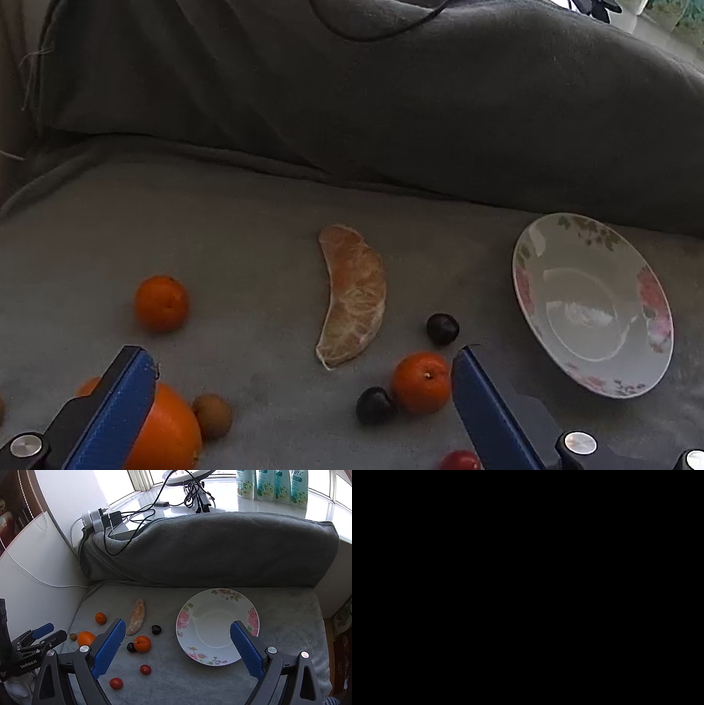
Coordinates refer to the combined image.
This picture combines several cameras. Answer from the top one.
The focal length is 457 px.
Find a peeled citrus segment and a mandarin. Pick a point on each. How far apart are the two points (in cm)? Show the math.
Peeled citrus segment: at (353, 299), depth: about 30.4 cm
Mandarin: at (421, 383), depth: about 25.8 cm
Offset in the image plane: about 5.8 cm
Depth offset = 30.4 - 25.8 = 4.6 cm
Distance = sqrt(offset in the image plane^2 + depth offset^2) = sqrt(5.8^2 + 4.6^2) = 7.4 cm
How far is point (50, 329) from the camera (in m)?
0.287
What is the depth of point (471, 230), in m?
0.391
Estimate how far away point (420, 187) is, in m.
0.401
